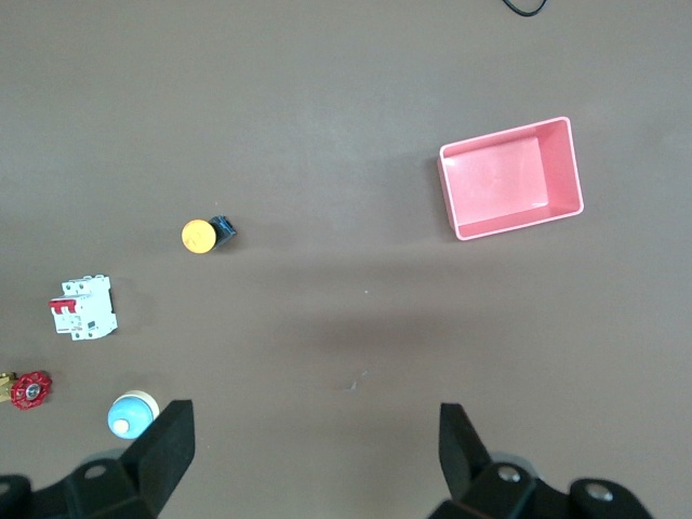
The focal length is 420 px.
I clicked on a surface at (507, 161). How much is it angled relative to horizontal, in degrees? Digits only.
1
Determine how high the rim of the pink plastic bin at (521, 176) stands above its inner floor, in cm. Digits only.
6.1
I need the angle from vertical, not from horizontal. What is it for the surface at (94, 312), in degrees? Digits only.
1
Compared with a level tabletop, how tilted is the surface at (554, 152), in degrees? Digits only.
82
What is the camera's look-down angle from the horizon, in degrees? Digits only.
81
